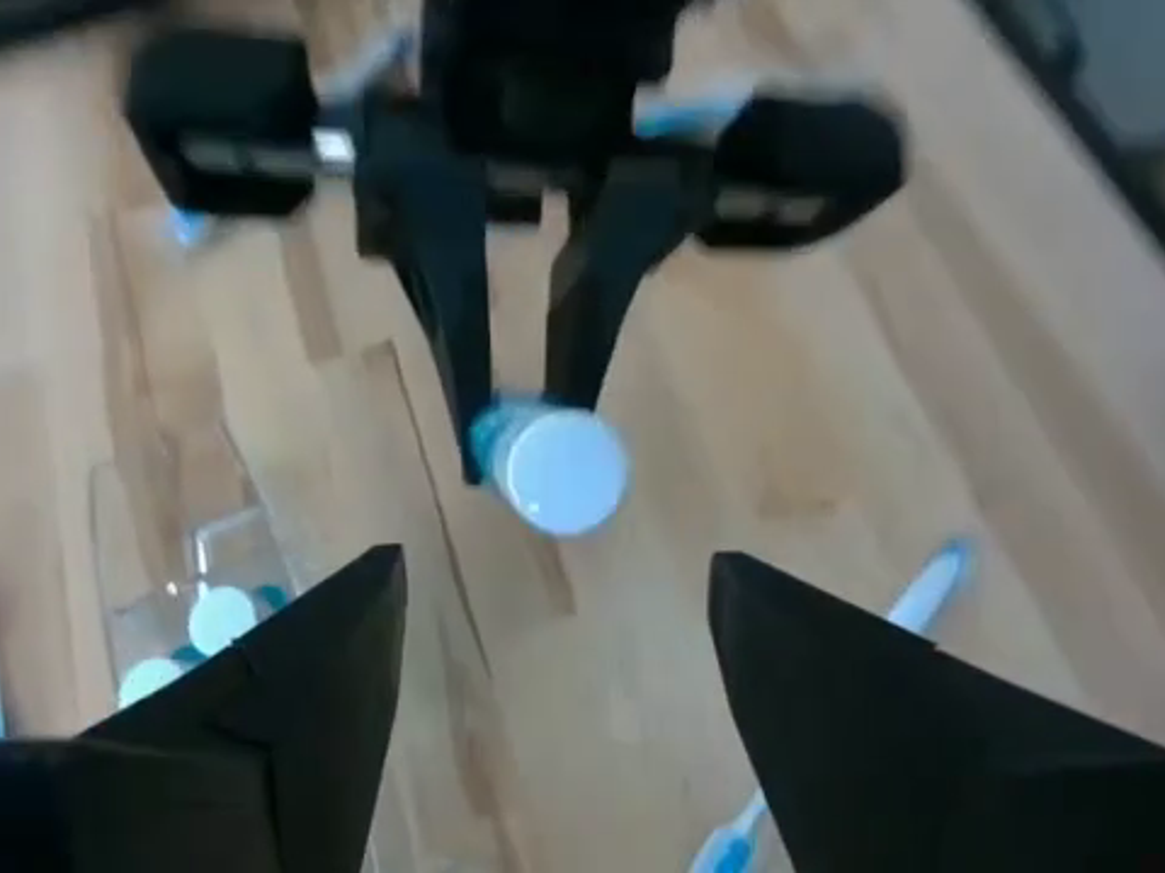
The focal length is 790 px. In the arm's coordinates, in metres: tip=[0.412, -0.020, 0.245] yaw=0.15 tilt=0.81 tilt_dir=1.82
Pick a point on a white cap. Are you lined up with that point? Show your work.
White cap: at (559, 471)
Going straight down, the gripper lands at: (578, 740)
Gap right in the image ≈ 0.000 m
Gap up in the image ≈ 0.029 m
Image right, in the arm's axes = (cos(yaw), sin(yaw)) = (cos(0.15), sin(0.15)) = (0.989, 0.149)
Image up, in the arm's axes = (-sin(yaw), cos(yaw)) = (-0.149, 0.989)
Move = gap right * image right + gap up * image up = 0.000 * (0.989, 0.149) + 0.029 * (-0.149, 0.989) = (-0.004, 0.029) m
New position = tip + move = (0.412, -0.020) + (-0.004, 0.029) = (0.408, 0.009) m
Length of the move = sqrt((-0.004)^2 + 0.029^2) = 0.029 m
Lined up (within 0.02 m)? 0.029 >= 0.02, so no
